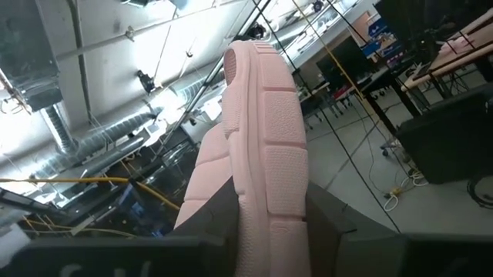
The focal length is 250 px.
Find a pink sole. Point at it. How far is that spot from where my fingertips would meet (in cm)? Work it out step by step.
Where the fingertips would meet: pixel (268, 182), depth ≈ 10.9 cm
Pink sole: pixel (263, 121), depth ≈ 9.4 cm
Forward = object depth - fingertip depth = 9.4 - 10.9 = -1.5 cm
Right of the fingertips ≈ -0.3 cm
Down from the fingertips ≈ -2.5 cm
Distance = √(forward² + right² + down²) = √((-1.5)² + (-0.3)² + (-2.5)²) = 2.9 cm
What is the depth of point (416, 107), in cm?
261.4
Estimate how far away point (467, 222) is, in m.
1.680
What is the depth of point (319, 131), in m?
6.116
